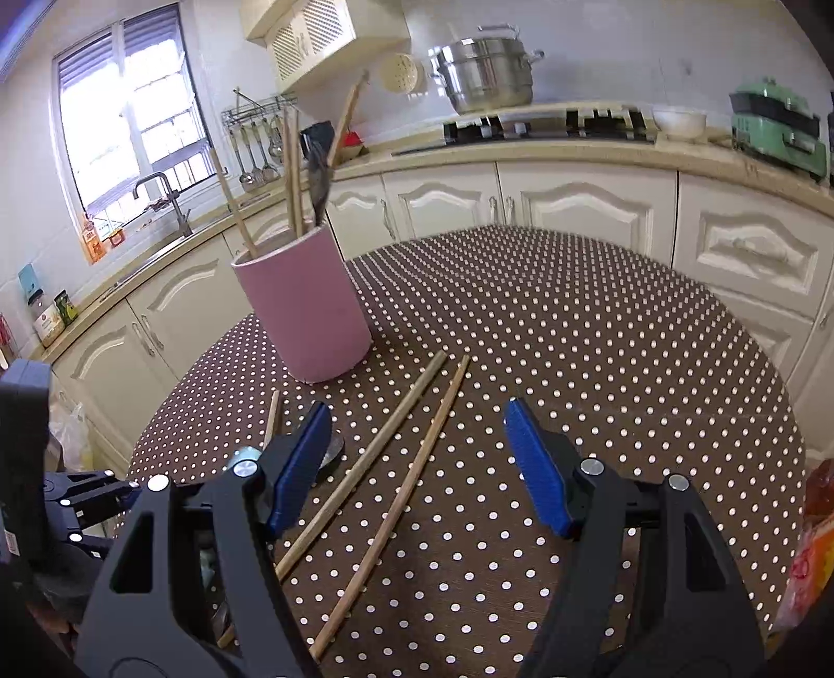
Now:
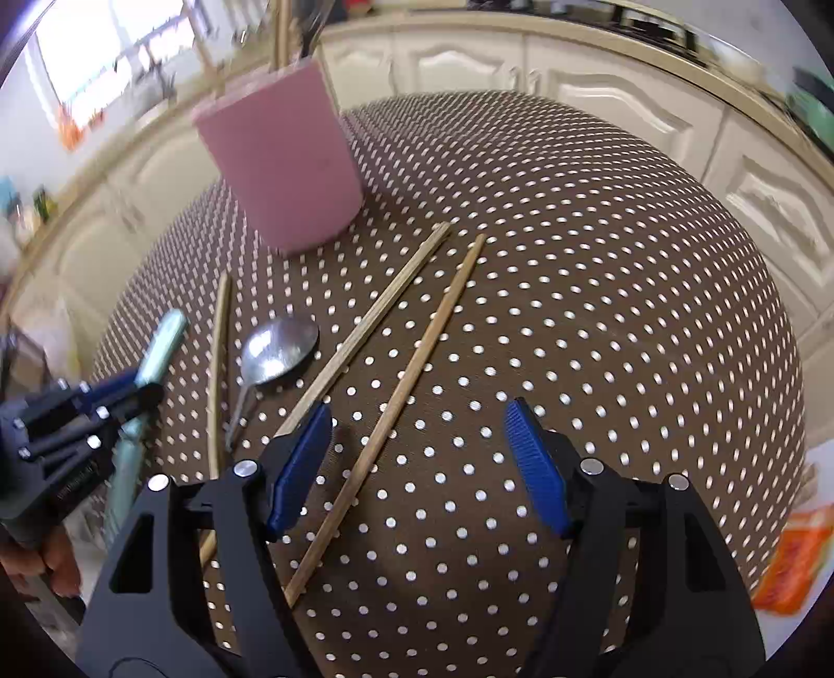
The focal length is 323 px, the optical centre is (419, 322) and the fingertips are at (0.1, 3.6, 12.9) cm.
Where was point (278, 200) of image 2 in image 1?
[305, 337]
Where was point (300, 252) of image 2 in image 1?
[324, 382]
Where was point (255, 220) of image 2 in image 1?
[284, 353]
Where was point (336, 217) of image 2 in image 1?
[351, 352]
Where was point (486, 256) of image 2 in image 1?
[471, 372]
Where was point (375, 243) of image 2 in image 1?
[384, 371]
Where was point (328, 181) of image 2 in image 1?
[343, 323]
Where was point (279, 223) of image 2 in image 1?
[305, 357]
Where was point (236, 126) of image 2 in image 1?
[271, 275]
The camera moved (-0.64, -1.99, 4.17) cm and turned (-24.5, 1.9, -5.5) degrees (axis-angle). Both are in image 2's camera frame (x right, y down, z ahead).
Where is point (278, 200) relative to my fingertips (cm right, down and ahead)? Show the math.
Same point in image 1: (305, 337)
Lens distortion: too large to triangulate
Depth ≈ 15.5 cm
Right of the camera ≈ -7.7 cm
Down from the camera ≈ -6.6 cm
From the fingertips = (right, down, depth) - fingertips = (-7.7, -6.6, 15.5) - (0.1, 3.6, 12.9) = (-7.8, -10.2, 2.6) cm
Between the fingers? no
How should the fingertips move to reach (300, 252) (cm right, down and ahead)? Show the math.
Same point in image 1: (324, 382)
Lens distortion: too large to triangulate
Depth ≈ 18.6 cm
Right of the camera ≈ -7.3 cm
Down from the camera ≈ -4.3 cm
From the fingertips = (right, down, depth) - fingertips = (-7.3, -4.3, 18.6) - (0.1, 3.6, 12.9) = (-7.4, -7.9, 5.7) cm
Between the fingers? no
